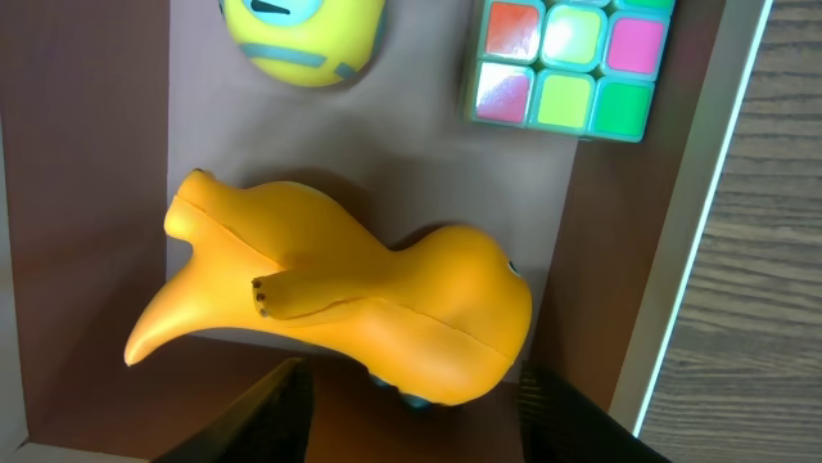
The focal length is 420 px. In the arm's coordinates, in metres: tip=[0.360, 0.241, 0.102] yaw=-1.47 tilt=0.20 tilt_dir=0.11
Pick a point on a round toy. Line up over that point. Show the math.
Round toy: pixel (310, 39)
Going straight down, the gripper lands at: (407, 302)
Gap right in the image ≈ -0.033 m
Gap up in the image ≈ 0.086 m
Image right, in the arm's axes = (cos(yaw), sin(yaw)) = (cos(-1.47), sin(-1.47)) = (0.101, -0.995)
Image up, in the arm's axes = (-sin(yaw), cos(yaw)) = (0.995, 0.101)
Move = gap right · image right + gap up · image up = -0.033 · (0.101, -0.995) + 0.086 · (0.995, 0.101) = (0.082, 0.042) m
Target = tip + move = (0.360, 0.241) + (0.082, 0.042) = (0.442, 0.283) m
Length of the move = √(0.082² + 0.042²) = 0.092 m
Lined up before the move (within 0.02 m)? 0.092 ≥ 0.02, so no
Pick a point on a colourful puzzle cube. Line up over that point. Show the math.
Colourful puzzle cube: pixel (637, 30)
Going straight down, the gripper lands at: (407, 302)
Gap right in the image ≈ 0.069 m
Gap up in the image ≈ 0.087 m
Image right, in the arm's axes = (cos(yaw), sin(yaw)) = (cos(-1.47), sin(-1.47)) = (0.101, -0.995)
Image up, in the arm's axes = (-sin(yaw), cos(yaw)) = (0.995, 0.101)
Move = gap right · image right + gap up · image up = 0.069 · (0.101, -0.995) + 0.087 · (0.995, 0.101) = (0.094, -0.060) m
Target = tip + move = (0.360, 0.241) + (0.094, -0.060) = (0.454, 0.181) m
Length of the move = √(0.094² + (-0.060)²) = 0.112 m
Lined up before the move (within 0.02 m)? 0.112 ≥ 0.02, so no
